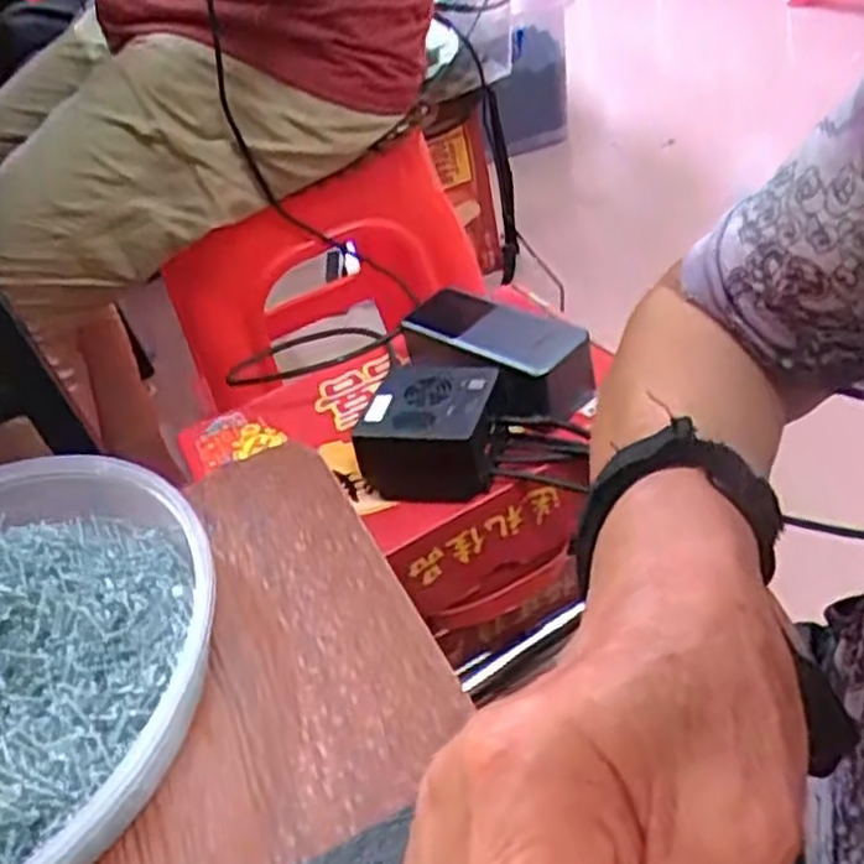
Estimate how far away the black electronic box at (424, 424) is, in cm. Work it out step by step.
Edges: (350, 433), (491, 432)
Physical size ≈ 8.8 cm
Size in pixels = √((491 − 350)² + (433 − 432)²) = 141 px
Focal length ≈ 890 px
Depth = focal length × physical size ÷ size in pixels = 890 × 8.8 ÷ 141 = 55.5 cm
